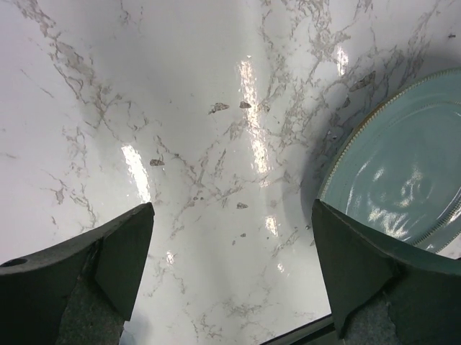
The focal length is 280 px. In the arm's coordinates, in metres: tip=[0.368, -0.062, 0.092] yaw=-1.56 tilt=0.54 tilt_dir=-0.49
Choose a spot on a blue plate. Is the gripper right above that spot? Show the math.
Blue plate: pixel (392, 179)
Going straight down, the gripper lands at: (203, 156)
Error right in the image ~ 0.192 m
Error up in the image ~ -0.043 m
Image right, in the arm's axes = (cos(yaw), sin(yaw)) = (cos(-1.56), sin(-1.56)) = (0.011, -1.000)
Image up, in the arm's axes = (-sin(yaw), cos(yaw)) = (1.000, 0.011)
Move = error right * image right + error up * image up = 0.192 * (0.011, -1.000) + (-0.043) * (1.000, 0.011) = (-0.041, -0.192) m
Goal = tip + move = (0.368, -0.062) + (-0.041, -0.192) = (0.327, -0.254) m
Distance to move = sqrt((-0.041)**2 + (-0.192)**2) = 0.196 m
Lined up (within 0.02 m)? 0.196 >= 0.02, so no
